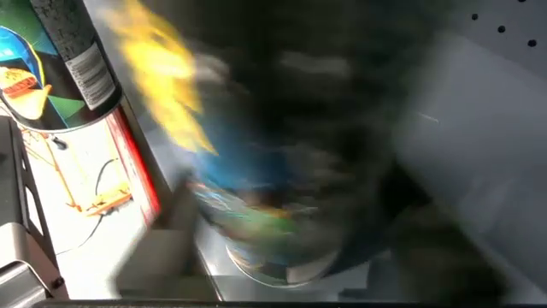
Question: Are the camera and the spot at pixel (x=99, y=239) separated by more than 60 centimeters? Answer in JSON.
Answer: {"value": true}

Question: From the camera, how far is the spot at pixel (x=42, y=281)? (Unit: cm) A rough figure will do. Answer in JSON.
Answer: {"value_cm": 31}

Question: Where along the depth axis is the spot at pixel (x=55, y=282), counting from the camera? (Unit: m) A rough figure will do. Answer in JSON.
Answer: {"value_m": 0.33}

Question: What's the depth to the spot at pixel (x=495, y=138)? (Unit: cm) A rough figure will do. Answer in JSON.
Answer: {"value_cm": 21}

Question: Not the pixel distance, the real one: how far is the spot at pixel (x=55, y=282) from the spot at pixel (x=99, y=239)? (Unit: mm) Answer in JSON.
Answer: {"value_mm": 948}

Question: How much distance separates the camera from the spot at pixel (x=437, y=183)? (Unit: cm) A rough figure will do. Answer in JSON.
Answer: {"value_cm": 19}

